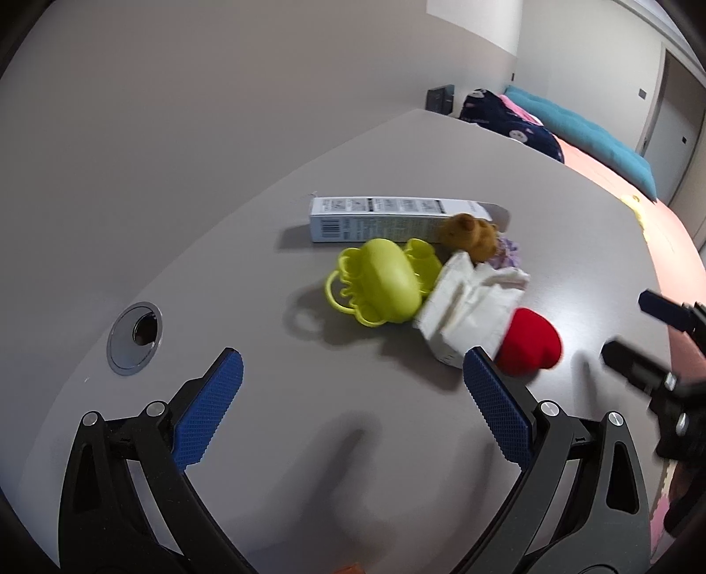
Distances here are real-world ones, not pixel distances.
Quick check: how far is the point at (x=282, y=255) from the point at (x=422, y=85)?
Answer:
~0.476 m
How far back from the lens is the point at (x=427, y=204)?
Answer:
~0.207 m
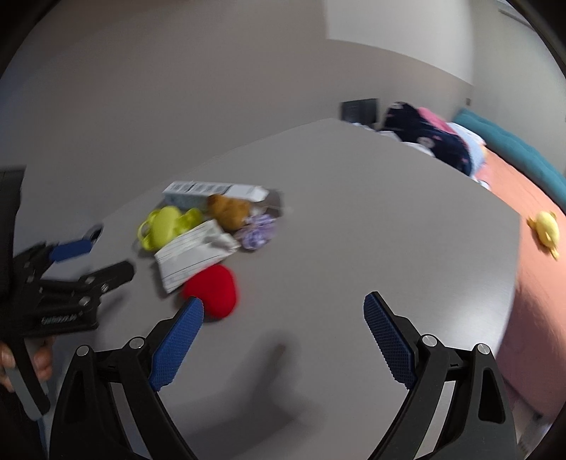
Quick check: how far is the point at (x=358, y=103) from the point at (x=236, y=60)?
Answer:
~0.371 m
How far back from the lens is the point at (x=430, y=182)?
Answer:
~0.267 m
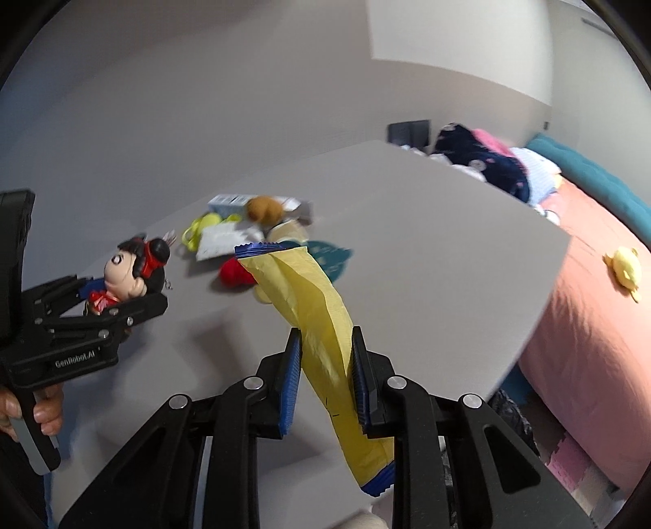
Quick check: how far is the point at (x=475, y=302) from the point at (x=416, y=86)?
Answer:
~0.620 m
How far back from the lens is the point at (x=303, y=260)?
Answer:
~0.133 m
